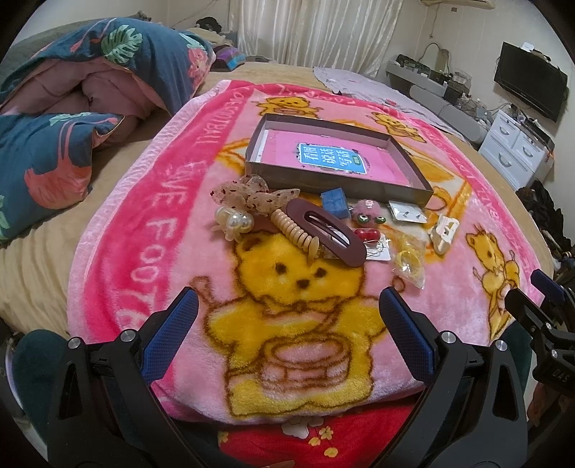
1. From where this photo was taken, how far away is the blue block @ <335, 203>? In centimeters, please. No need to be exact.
Around 27 centimeters
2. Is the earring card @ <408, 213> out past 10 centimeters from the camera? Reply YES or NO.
YES
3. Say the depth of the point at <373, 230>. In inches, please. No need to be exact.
Around 10 inches
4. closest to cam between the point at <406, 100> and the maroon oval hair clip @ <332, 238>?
The maroon oval hair clip @ <332, 238>
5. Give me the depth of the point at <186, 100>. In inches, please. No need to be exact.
Around 18 inches
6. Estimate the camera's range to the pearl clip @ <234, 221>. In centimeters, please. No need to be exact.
Around 22 centimeters
